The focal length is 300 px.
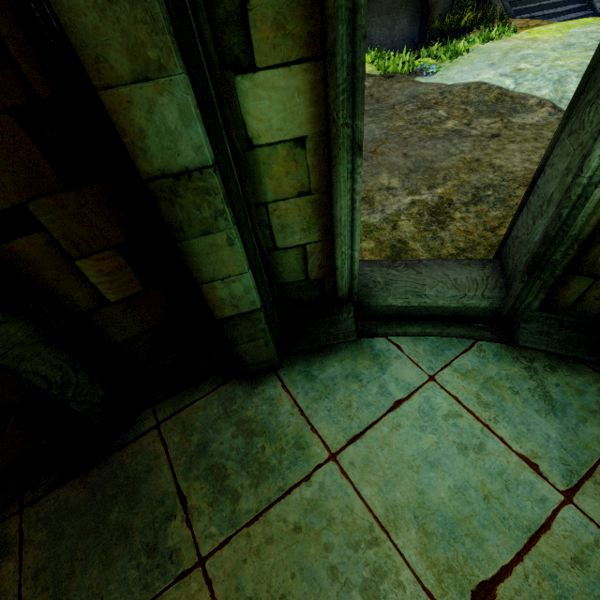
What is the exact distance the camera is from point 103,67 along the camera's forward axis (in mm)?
1134

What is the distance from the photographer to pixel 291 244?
2402mm

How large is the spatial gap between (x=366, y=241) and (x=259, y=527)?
343 cm

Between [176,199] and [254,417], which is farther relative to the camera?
[254,417]

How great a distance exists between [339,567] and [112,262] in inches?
98.9

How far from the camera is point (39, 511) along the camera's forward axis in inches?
92.9

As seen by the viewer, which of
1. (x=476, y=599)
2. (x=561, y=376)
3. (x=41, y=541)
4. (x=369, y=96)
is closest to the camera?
(x=476, y=599)

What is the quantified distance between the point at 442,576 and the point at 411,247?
130 inches

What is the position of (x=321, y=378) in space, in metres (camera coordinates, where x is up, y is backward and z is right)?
(-0.74, -2.83, 0.20)

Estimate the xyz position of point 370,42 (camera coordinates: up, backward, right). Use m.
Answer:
(8.73, -10.17, 2.40)

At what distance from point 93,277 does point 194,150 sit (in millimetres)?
1263

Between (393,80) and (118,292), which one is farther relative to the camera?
(393,80)

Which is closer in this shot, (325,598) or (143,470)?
(325,598)

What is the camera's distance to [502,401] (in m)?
2.49

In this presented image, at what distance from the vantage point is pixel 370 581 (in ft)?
6.13

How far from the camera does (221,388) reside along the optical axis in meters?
2.89

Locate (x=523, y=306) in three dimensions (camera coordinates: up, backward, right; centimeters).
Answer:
(-6, -273, 204)

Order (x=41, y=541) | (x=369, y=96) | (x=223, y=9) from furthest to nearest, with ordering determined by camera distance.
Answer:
(x=369, y=96) → (x=41, y=541) → (x=223, y=9)

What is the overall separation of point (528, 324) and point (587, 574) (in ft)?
5.70

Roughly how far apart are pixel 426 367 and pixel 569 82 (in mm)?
7641

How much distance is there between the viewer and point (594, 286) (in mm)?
2385

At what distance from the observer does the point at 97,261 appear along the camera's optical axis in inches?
79.2

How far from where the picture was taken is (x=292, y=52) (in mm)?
1540
